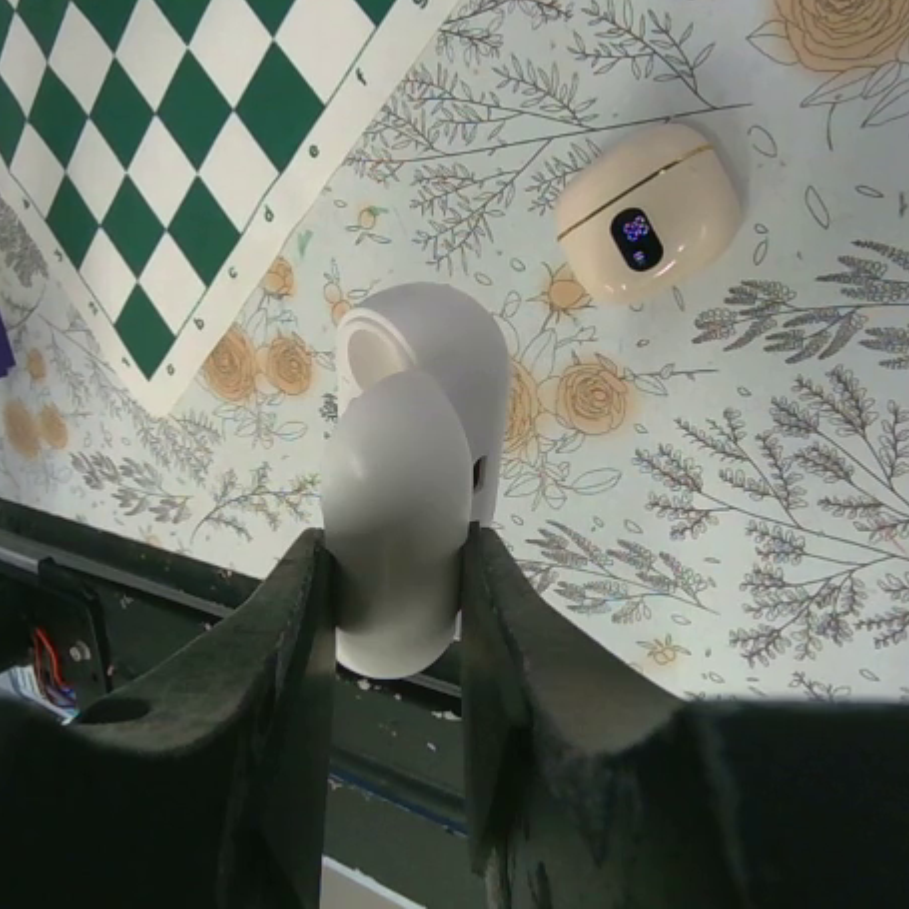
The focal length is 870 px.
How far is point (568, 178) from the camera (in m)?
0.287
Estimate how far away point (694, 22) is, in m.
0.251
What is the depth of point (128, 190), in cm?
42.2
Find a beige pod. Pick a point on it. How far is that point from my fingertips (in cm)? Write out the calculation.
Where the fingertips would meet: at (397, 545), depth ≈ 14.9 cm
Beige pod: at (650, 208), depth ≈ 25.0 cm
Ahead = object depth - fingertip depth = 25.0 - 14.9 = 10.1 cm
Right of the fingertips ≈ 7.3 cm
Down from the fingertips ≈ -8.5 cm
Total distance = sqrt(ahead^2 + right^2 + down^2) = sqrt(10.1^2 + 7.3^2 + (-8.5)^2) = 15.1 cm
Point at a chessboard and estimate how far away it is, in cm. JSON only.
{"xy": [160, 80], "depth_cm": 38.9}
